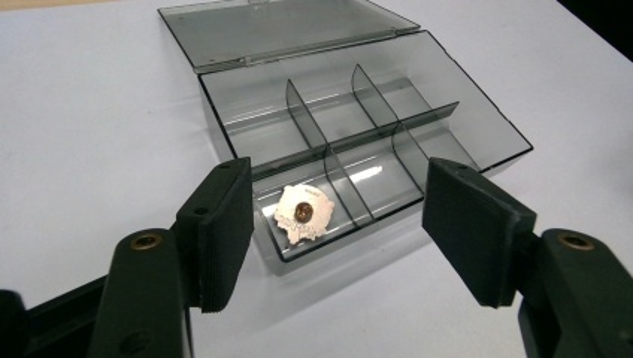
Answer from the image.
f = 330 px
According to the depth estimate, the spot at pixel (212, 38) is 24.0 centimeters from the camera.
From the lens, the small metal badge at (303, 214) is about 19.7 centimeters away.
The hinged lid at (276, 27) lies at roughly 26.7 centimeters from the camera.
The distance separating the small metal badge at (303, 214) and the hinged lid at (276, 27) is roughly 16.5 centimeters.
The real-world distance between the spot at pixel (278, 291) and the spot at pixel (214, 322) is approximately 3.6 centimeters.
